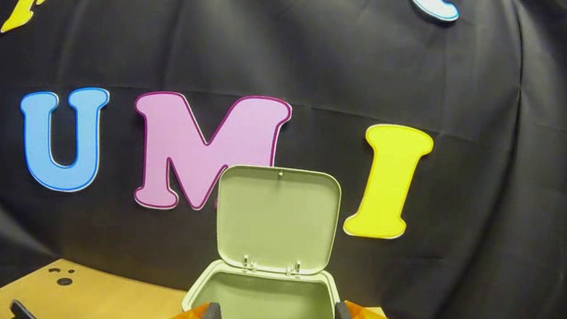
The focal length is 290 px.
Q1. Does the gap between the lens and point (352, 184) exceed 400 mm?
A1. yes

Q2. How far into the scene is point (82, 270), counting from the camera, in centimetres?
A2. 72.5 cm from the camera.

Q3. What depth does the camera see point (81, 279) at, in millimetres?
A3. Roughly 669 mm.

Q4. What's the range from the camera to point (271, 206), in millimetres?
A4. Roughly 443 mm.

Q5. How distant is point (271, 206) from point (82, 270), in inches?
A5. Roughly 30.8 in in a straight line.

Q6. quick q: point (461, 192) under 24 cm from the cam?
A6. no

